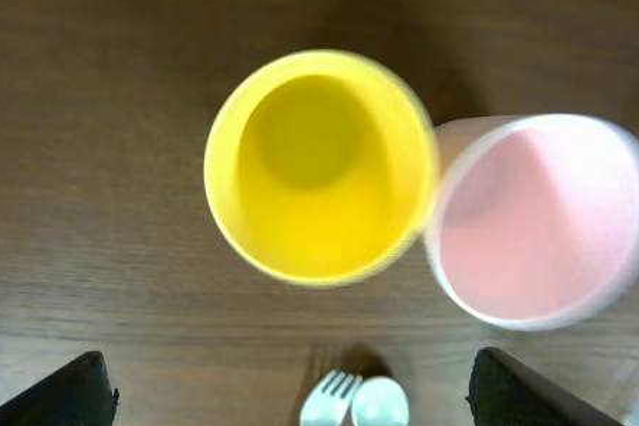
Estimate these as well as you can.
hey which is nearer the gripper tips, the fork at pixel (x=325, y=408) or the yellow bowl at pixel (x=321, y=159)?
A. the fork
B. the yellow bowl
B
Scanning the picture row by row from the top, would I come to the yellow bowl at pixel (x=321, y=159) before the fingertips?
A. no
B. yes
B
